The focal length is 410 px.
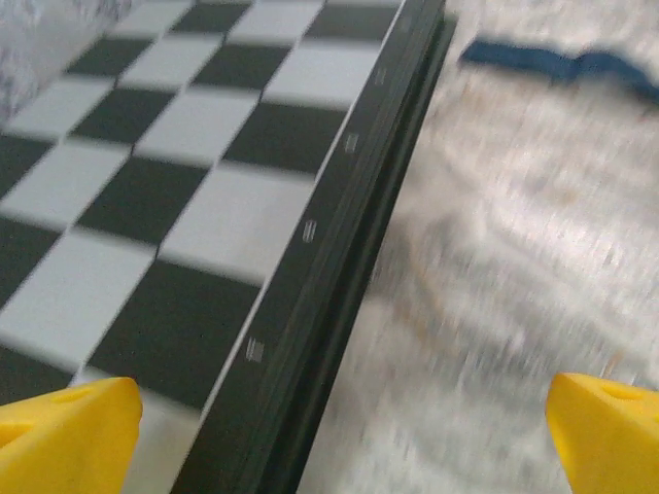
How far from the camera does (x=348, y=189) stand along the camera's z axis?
5.13 inches

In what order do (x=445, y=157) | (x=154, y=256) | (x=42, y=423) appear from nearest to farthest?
(x=42, y=423) < (x=154, y=256) < (x=445, y=157)

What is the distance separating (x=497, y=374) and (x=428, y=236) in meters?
0.060

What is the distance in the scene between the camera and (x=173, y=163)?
15.1cm

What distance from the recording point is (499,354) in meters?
0.136

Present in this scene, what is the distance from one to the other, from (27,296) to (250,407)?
0.084m

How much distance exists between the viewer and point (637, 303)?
13.9 centimetres

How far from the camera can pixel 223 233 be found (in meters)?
0.128

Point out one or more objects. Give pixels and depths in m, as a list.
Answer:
- black-and-white checkered board (185, 154): 0.153 m

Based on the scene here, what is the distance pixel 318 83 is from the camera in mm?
164

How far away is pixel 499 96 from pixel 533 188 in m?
0.064

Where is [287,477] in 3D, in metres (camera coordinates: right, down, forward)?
(-0.011, 0.066, 0.115)

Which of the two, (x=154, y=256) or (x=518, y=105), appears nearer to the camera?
(x=154, y=256)

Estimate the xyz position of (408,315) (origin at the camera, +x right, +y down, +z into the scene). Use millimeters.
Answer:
(30, 25, 149)

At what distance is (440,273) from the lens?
0.515ft

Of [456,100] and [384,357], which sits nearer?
[384,357]

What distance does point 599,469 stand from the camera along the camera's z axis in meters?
0.075

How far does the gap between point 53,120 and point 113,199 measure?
0.225 feet
